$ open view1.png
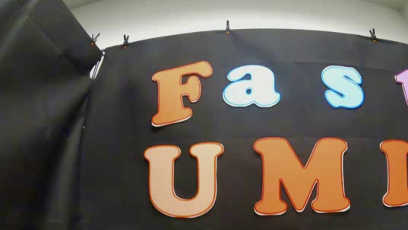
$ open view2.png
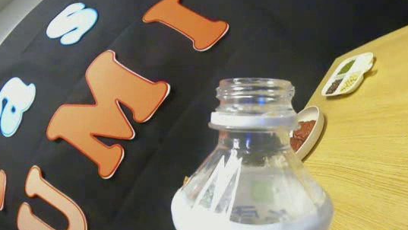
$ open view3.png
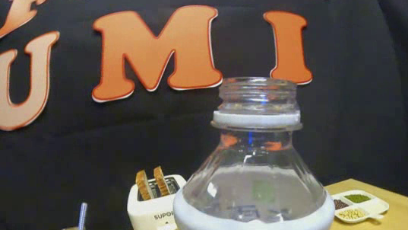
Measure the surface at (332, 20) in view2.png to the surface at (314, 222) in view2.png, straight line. Roughly 1.092 m
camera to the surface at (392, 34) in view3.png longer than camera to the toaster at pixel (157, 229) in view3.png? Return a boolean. True
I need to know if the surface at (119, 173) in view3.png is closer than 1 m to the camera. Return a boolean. True
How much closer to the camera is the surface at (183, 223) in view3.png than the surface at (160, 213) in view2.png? 0.608 m
